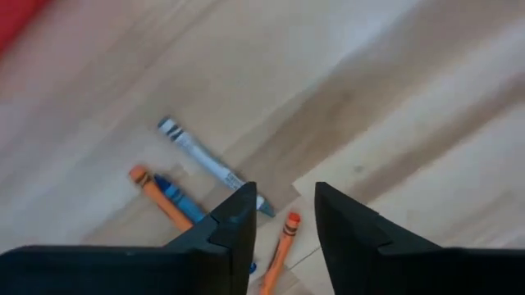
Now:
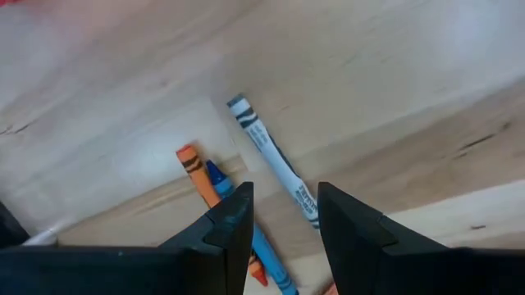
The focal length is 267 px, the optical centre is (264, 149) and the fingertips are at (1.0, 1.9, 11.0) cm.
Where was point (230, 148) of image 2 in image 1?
[169, 160]
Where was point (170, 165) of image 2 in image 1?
[126, 187]
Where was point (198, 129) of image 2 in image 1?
[142, 152]
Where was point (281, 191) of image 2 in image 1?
[217, 182]
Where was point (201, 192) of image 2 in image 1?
[155, 200]
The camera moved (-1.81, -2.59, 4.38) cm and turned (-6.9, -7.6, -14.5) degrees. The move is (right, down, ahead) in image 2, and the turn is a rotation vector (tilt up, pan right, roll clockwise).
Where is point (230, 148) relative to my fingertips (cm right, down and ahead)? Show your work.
In image 1: (169, 160)
Lens distortion: small
Corrected for the turn = (169, 160) rotated by (6.9, 7.6, 14.5) degrees = (211, 109)
Parallax in y = 109 - 148 = -39 px
Pixels from centre = 109 - 149 = -40 px
Depth = (focal length × move down - pixels from centre × move ahead) / parallax = (267 × (-2.59) - (-40) × 4.38) / (-39) = (-691.53 - (-175.2)) / (-39) = -516.33 / (-39) = 13.2 cm
Right of the camera = (x - centre x) × depth / focal length = (230 - 264) × 13.2 / 267 = -1.7 cm
Down from the camera = (y - centre y) × depth / focal length = (148 - 149) × 13.2 / 267 = 0.0 cm
From the fingertips = (right, down, depth) - fingertips = (-1.7, 0.0, 13.2) - (1.0, 1.9, 11.0) = (-2.7, -1.9, 2.2) cm
Would closing now pinch that exact spot? no
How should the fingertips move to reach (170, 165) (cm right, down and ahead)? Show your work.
In image 1: (126, 187)
Lens distortion: small
Corrected for the turn = (126, 187) rotated by (6.9, 7.6, 14.5) degrees = (167, 124)
Parallax in y = 124 - 165 = -41 px
Pixels from centre = 124 - 149 = -25 px
Depth = (focal length × move down - pixels from centre × move ahead) / parallax = (267 × (-2.59) - (-25) × 4.38) / (-41) = (-691.53 - (-109.5)) / (-41) = -582.03 / (-41) = 14.2 cm
Right of the camera = (x - centre x) × depth / focal length = (170 - 264) × 14.2 / 267 = -5.0 cm
Down from the camera = (y - centre y) × depth / focal length = (165 - 149) × 14.2 / 267 = 0.9 cm
From the fingertips = (right, down, depth) - fingertips = (-5.0, 0.9, 14.2) - (1.0, 1.9, 11.0) = (-6.0, -1.0, 3.2) cm
Would closing now pinch that exact spot? no
